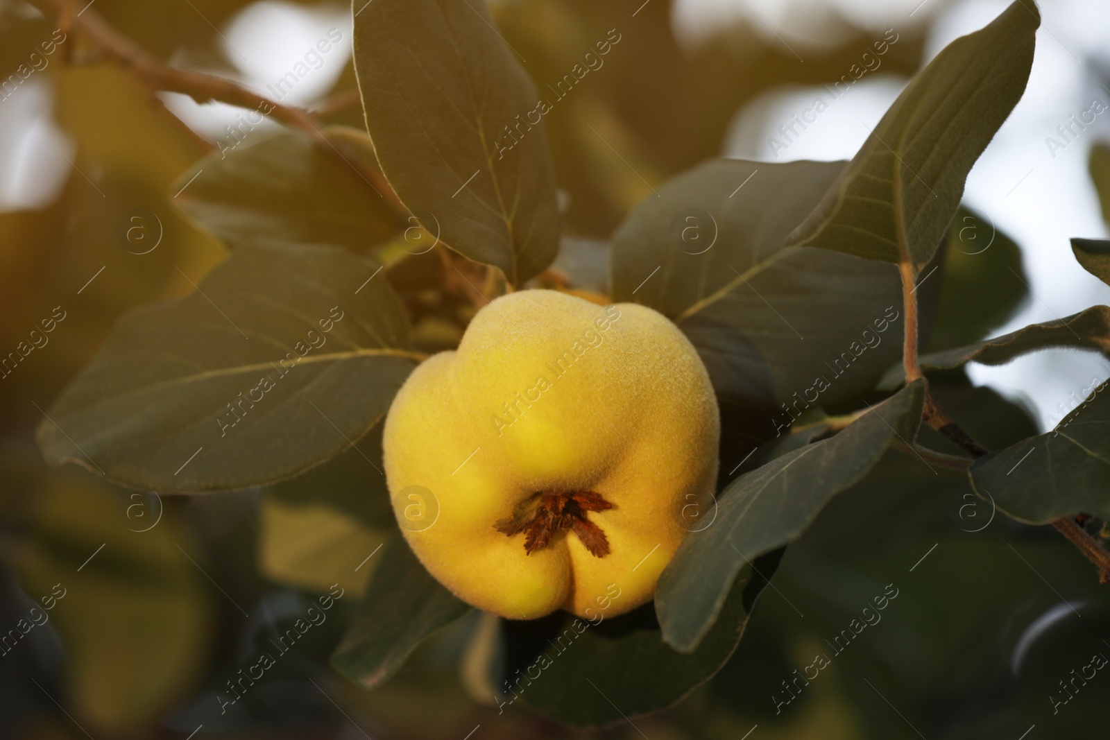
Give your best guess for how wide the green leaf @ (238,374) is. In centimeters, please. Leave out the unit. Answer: 5.5
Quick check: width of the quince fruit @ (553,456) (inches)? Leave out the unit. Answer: 2.9
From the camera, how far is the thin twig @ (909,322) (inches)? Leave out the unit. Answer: 9.1
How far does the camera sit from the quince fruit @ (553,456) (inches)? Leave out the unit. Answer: 8.4
